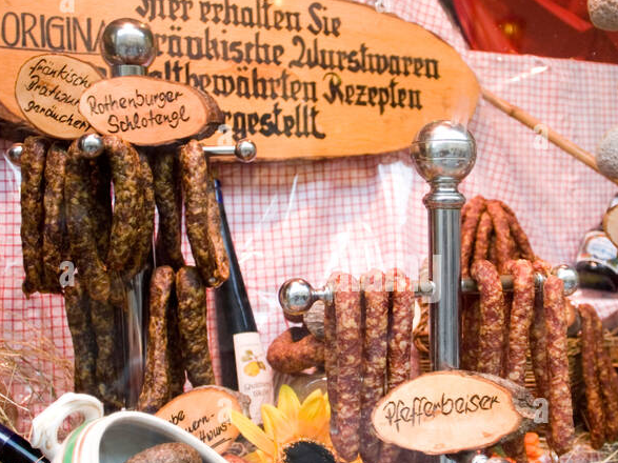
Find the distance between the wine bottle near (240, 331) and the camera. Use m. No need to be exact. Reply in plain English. Relative to the camera, the wine bottle near (240, 331) sits at a depth of 0.88 m.
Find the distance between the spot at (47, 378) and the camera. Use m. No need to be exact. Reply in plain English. Relative to the camera, the spot at (47, 378) sits at a depth of 0.82 m.
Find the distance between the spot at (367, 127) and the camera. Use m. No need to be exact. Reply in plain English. Relative to the camera, the spot at (367, 127) sits at a depth of 1.03 m.
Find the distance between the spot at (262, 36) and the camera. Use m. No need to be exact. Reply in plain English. Relative to the camera, the spot at (262, 36) sits at a depth of 0.97 m.
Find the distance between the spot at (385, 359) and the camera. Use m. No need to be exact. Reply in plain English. Relative to the camera, the spot at (385, 359) sits at a depth of 0.63 m.
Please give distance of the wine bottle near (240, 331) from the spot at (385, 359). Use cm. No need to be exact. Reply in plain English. The vector from the wine bottle near (240, 331) to the spot at (385, 359) has a length of 28 cm.
